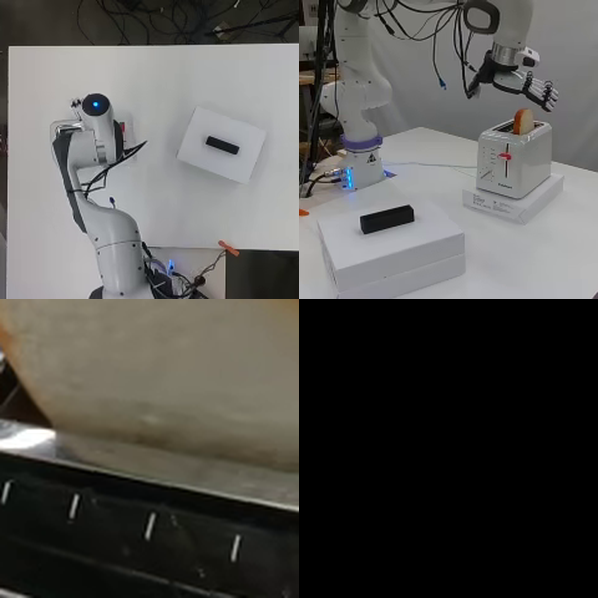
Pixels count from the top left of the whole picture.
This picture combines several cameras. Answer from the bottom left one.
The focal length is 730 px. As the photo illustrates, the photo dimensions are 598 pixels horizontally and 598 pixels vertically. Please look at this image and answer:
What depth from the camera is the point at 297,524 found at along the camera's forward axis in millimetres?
163

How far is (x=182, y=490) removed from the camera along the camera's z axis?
0.575ft

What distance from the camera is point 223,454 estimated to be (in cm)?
17.9

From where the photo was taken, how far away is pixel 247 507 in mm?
167

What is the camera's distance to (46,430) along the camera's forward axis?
0.202 meters

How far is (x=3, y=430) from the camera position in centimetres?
20.5

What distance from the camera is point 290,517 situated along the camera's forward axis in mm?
162

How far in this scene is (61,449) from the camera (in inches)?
7.69
